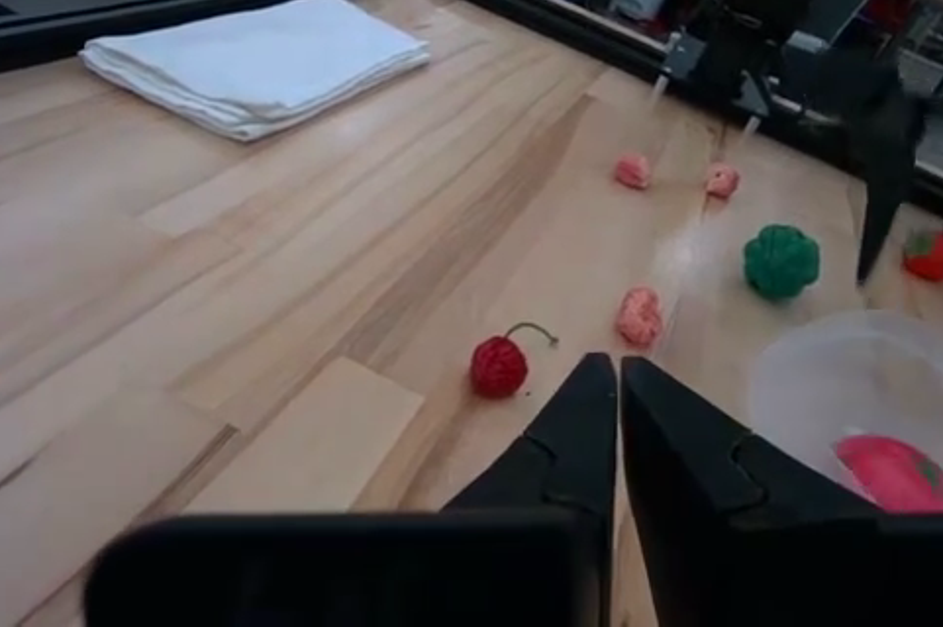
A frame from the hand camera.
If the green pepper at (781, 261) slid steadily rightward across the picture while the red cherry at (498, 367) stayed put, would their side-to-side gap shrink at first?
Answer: no
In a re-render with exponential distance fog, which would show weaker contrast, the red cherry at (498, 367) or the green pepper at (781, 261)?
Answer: the green pepper
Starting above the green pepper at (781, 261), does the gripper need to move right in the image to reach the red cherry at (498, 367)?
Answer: no
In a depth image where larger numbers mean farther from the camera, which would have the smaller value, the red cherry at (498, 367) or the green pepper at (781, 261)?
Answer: the red cherry
